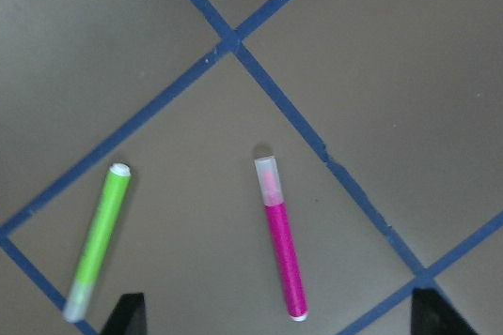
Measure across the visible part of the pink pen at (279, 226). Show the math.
True size: about 13.0 cm
Endpoints: (264, 158), (300, 320)
Size in pixels = sqrt((300 - 264)^2 + (320 - 158)^2) = 166 px
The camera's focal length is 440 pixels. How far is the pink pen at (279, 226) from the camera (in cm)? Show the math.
Depth = focal length * true size / size in pixels = 440 * 13.0 / 166 = 34.5 cm
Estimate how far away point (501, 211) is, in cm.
33.1
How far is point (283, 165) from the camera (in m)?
0.330
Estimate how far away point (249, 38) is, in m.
0.317
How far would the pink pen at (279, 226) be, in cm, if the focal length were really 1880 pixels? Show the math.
Depth = focal length * true size / size in pixels = 1880 * 13.0 / 166 = 147.2 cm
